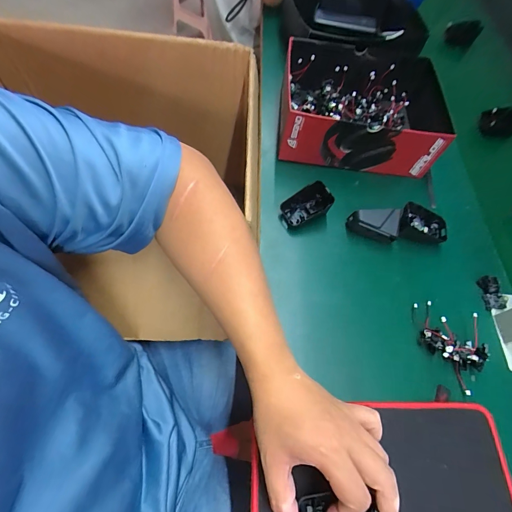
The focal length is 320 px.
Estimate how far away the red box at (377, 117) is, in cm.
51.6
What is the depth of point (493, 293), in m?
0.41
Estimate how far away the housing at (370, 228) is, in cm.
43.8
